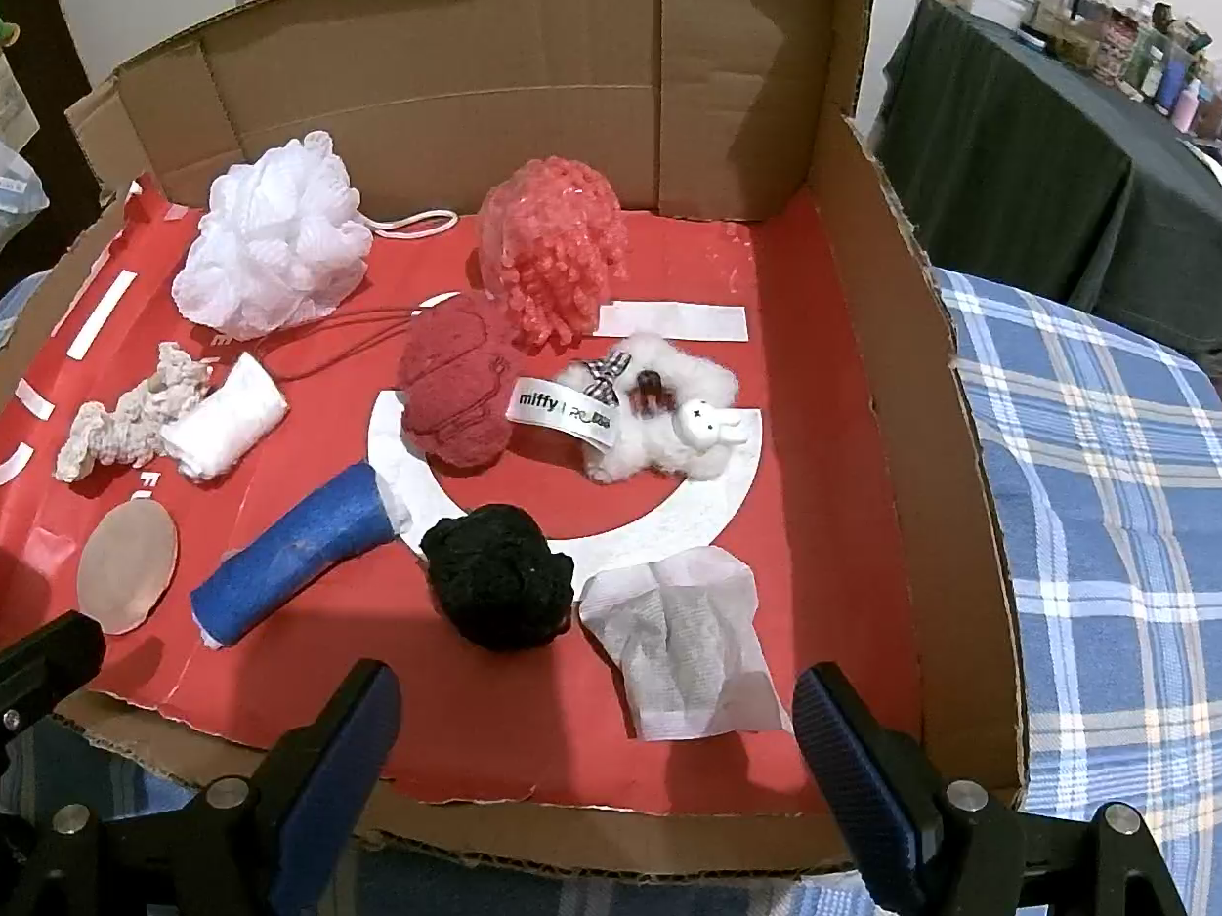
The red sponge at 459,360 is the target; the vertical direction the white cloth at 676,620 needs to travel in the image is up.
Carrying the blue roll to the white cloth at 676,620 means a horizontal move to the right in the frame.
direction to move the white cloth at 676,620 to reach the red sponge, left or right: left
